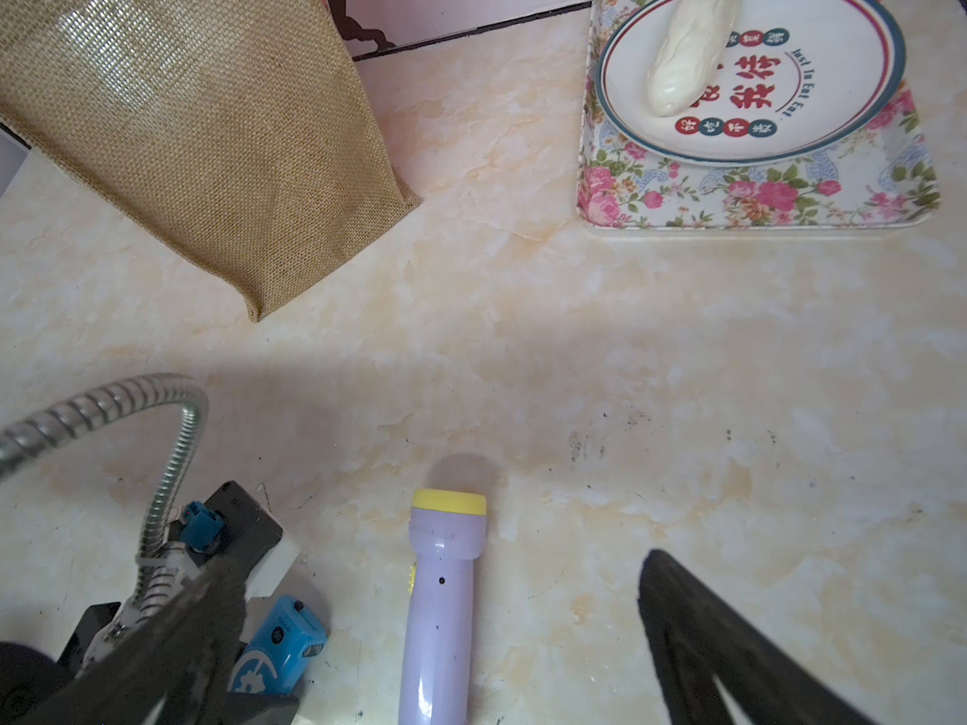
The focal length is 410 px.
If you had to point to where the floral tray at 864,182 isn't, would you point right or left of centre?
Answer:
left
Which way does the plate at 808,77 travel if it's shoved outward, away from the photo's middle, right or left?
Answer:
right
